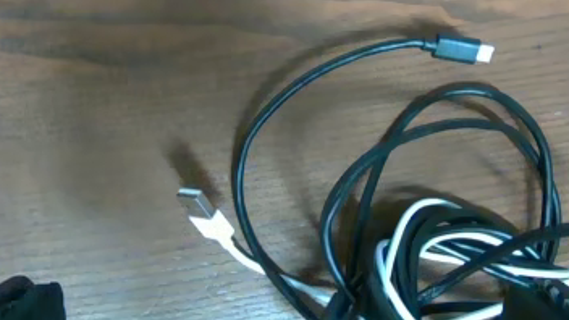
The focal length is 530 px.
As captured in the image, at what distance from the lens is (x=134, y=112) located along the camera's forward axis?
0.230m

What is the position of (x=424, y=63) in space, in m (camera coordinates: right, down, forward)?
(0.069, -0.048, 0.257)

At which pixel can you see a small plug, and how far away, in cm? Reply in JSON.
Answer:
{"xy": [464, 50], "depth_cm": 23.6}

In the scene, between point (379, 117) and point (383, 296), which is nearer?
point (383, 296)

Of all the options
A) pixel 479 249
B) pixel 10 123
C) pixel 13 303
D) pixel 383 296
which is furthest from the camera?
pixel 479 249

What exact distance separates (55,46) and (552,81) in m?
0.243

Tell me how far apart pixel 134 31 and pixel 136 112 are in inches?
1.46

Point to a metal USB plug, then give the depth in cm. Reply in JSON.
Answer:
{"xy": [198, 204], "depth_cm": 20.0}

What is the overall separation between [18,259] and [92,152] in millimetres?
52

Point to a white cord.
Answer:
[540,272]

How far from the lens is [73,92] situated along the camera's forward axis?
8.91 inches

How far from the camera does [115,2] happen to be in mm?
233

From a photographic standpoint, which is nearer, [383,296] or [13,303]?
[13,303]

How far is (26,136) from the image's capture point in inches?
8.72

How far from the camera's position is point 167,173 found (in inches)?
9.07

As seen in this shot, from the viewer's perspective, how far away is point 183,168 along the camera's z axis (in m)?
0.232

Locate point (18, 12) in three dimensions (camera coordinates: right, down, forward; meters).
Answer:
(-0.116, -0.065, 0.225)

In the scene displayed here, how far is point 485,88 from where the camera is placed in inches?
9.99

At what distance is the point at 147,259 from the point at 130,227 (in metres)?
0.016

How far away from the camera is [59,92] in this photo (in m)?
0.225
